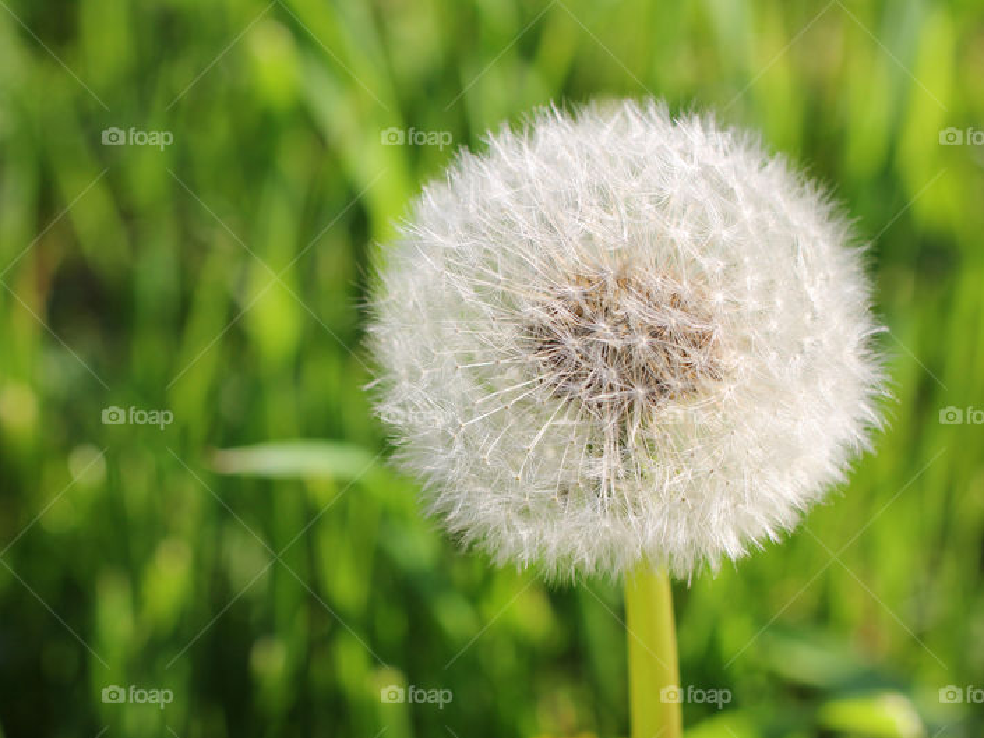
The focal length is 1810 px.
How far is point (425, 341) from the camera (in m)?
0.17
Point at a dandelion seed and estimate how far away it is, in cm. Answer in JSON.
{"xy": [625, 341], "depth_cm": 15.7}
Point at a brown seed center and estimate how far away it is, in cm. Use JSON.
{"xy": [623, 343], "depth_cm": 15.7}
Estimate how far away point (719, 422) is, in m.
0.16
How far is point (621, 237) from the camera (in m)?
0.16
